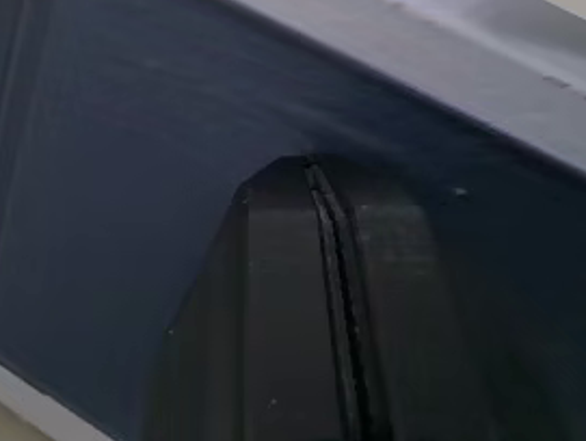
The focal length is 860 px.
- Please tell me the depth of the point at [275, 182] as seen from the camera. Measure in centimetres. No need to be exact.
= 9
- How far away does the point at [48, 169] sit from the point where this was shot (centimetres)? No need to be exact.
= 12
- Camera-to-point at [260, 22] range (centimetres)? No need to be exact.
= 10
